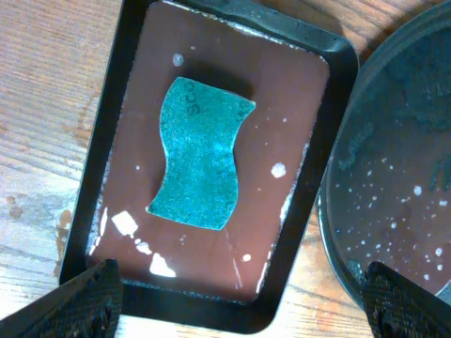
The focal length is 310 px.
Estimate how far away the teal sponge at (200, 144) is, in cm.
25.3
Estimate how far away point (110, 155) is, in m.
0.263
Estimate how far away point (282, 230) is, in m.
0.305
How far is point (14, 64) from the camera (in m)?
0.243
